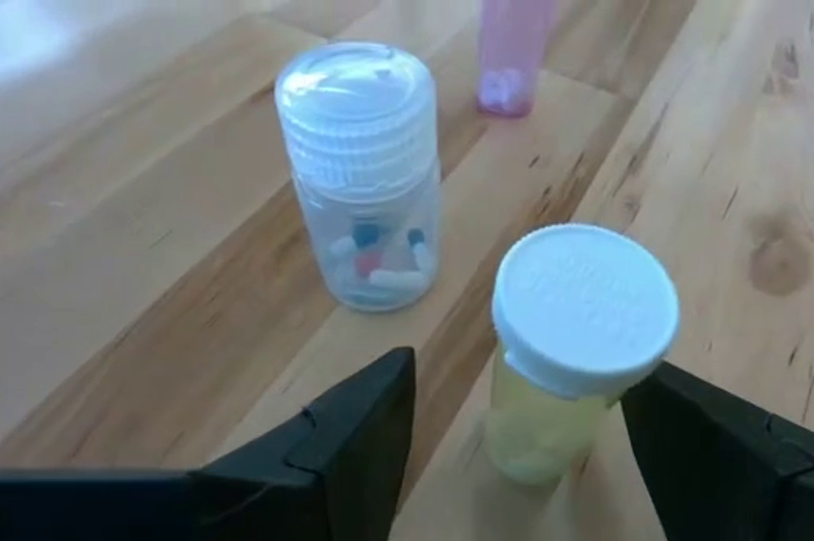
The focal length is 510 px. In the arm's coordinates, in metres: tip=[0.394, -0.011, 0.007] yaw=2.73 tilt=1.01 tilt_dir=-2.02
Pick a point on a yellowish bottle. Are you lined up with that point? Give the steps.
Yellowish bottle: at (579, 352)
Where the gripper would land, going straight down: (527, 373)
Gap right in the picture ≈ 0.000 m
Gap up in the picture ≈ -0.020 m, ignoring height (the point only appears above the landing spot because of the viewpoint)
Picture right, in the arm's axes = (cos(yaw), sin(yaw)) = (cos(2.73), sin(2.73)) = (-0.916, 0.400)
Picture up, in the arm's axes = (-sin(yaw), cos(yaw)) = (-0.400, -0.916)
Move = gap right × picture right + gap up × picture up = 0.000 × (-0.916, 0.400) + (-0.020) × (-0.400, -0.916) = (0.008, 0.018) m
Target = tip + move = (0.394, -0.011) + (0.008, 0.018) = (0.402, 0.007) m
Length of the move = √(0.008² + 0.018²) = 0.01970 m
Lined up (within 0.02 m)? 0.01970 < 0.02, so yes
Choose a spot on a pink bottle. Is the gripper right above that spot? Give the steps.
Pink bottle: at (511, 57)
Where the gripper would land, going straight down: (527, 373)
Gap right in the picture ≈ -0.001 m
Gap up in the picture ≈ 0.115 m
Picture right, in the arm's axes = (cos(yaw), sin(yaw)) = (cos(2.73), sin(2.73)) = (-0.916, 0.400)
Picture up, in the arm's axes = (-sin(yaw), cos(yaw)) = (-0.400, -0.916)
Move = gap right × picture right + gap up × picture up = -0.001 × (-0.916, 0.400) + 0.115 × (-0.400, -0.916) = (-0.045, -0.106) m
Target = tip + move = (0.394, -0.011) + (-0.045, -0.106) = (0.349, -0.117) m
Length of the move = √((-0.045)² + (-0.106)²) = 0.115 m
Lined up (within 0.02 m)? 0.115 ≥ 0.02, so no
